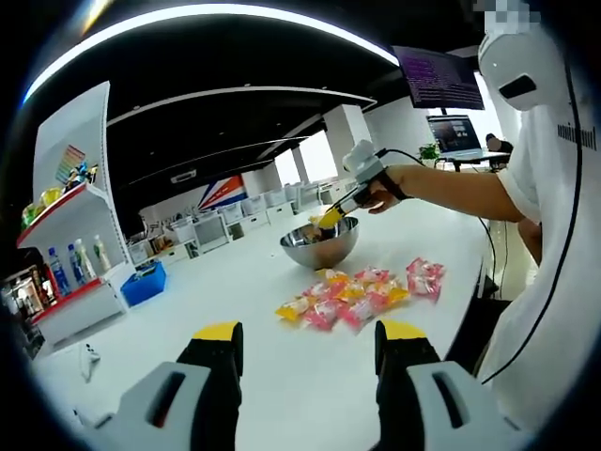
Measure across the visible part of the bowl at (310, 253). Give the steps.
Actual size ~ 15.7 cm
Opposite edges: (285, 251), (355, 239)
Size in pixels = sqrt((355 - 285)**2 + (251 - 239)**2) = 71 px
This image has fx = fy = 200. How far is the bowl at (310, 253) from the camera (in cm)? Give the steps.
Depth = focal length * actual size / size in pixels = 200 * 15.7 / 71 = 44.2 cm
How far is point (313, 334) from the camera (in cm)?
26.7
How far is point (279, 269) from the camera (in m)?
0.560
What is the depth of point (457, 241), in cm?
37.0
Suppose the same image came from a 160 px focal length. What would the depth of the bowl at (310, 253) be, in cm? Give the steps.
Depth = focal length * actual size / size in pixels = 160 * 15.7 / 71 = 35.4 cm
